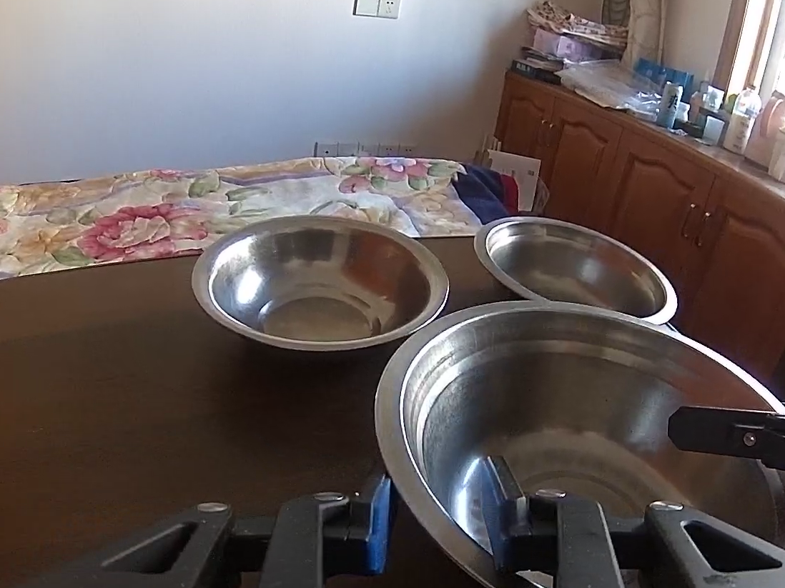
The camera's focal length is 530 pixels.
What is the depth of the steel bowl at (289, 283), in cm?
26.7
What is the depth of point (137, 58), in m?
1.374
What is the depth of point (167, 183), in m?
1.034
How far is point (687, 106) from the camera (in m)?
1.381
